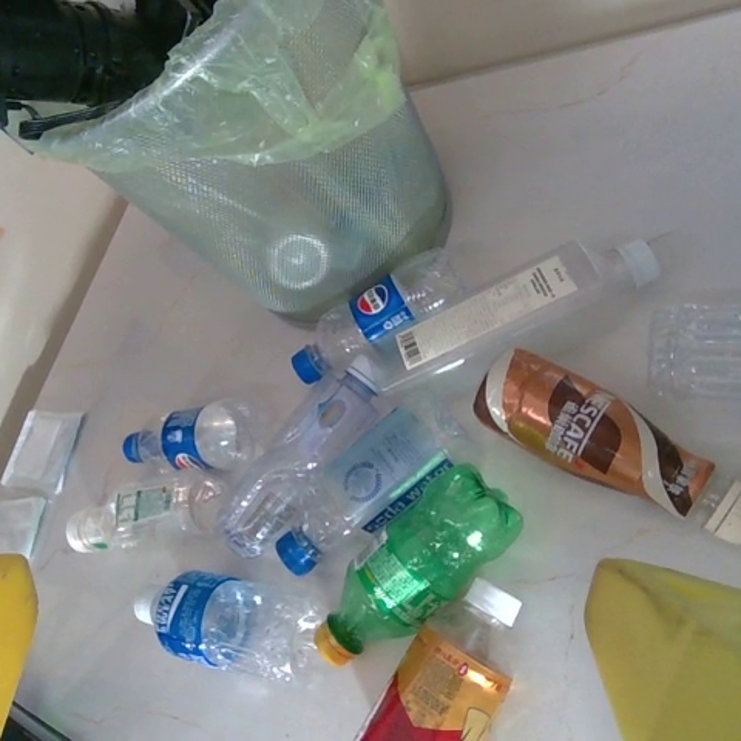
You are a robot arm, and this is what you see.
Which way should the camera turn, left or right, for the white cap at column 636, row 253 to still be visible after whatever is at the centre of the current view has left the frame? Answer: right
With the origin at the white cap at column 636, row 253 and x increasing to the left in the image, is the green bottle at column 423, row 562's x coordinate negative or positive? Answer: positive
